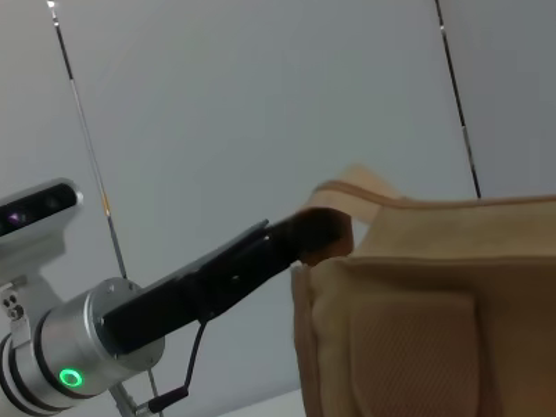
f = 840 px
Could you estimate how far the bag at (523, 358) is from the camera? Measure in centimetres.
Approx. 31.0 centimetres
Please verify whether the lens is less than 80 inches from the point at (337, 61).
Yes
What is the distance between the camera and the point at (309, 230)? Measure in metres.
Approx. 0.423 metres
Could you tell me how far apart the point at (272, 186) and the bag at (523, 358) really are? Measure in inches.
Approx. 22.1 inches
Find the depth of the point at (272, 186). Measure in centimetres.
Approx. 85.8 centimetres
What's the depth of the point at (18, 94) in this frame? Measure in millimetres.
Approx. 797 millimetres
